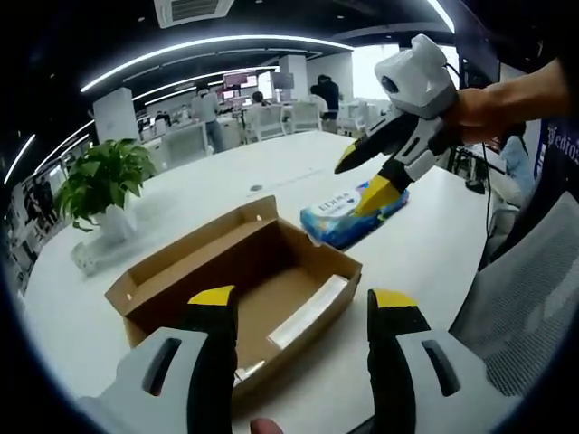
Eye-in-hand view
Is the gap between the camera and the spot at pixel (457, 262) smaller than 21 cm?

no

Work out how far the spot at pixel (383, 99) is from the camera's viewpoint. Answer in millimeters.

I'd estimate 4329 mm.

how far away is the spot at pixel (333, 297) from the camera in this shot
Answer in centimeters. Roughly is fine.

Roughly 20 cm from the viewpoint.

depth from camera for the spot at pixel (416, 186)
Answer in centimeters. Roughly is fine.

Roughly 53 cm from the viewpoint.

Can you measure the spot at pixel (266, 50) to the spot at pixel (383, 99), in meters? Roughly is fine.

3.75 m or so.

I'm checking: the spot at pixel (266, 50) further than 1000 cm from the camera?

no

